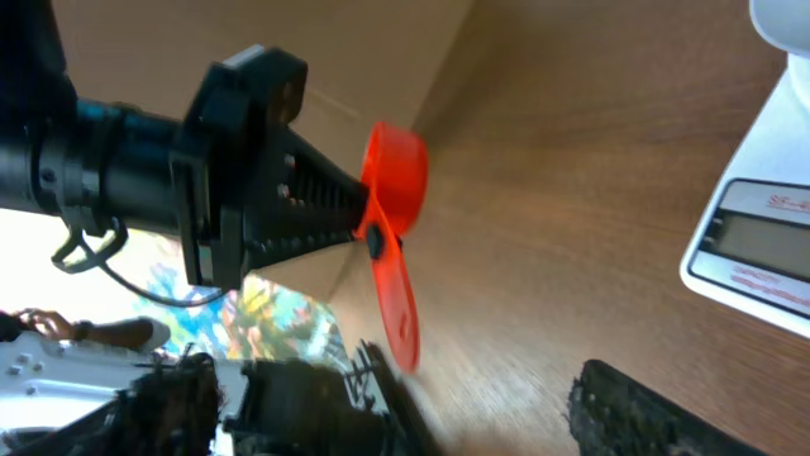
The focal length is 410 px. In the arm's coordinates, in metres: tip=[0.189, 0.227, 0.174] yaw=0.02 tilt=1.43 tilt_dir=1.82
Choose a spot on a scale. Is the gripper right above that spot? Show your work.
Scale: at (747, 257)
Spot straight below the gripper: below the picture
Offset right in the picture ≈ 0.045 m
Offset up in the picture ≈ 0.094 m
Picture right, in the arm's axes = (cos(yaw), sin(yaw)) = (cos(0.02), sin(0.02)) = (1.000, 0.020)
Picture up, in the arm's axes = (-sin(yaw), cos(yaw)) = (-0.020, 1.000)
Move = offset right × picture right + offset up × picture up = 0.045 × (1.000, 0.020) + 0.094 × (-0.020, 1.000) = (0.043, 0.095) m
Goal = tip + move = (0.189, 0.227) + (0.043, 0.095) = (0.232, 0.322) m
Distance to move = √(0.043² + 0.095²) = 0.104 m
Lined up (within 0.02 m)? 0.104 ≥ 0.02, so no
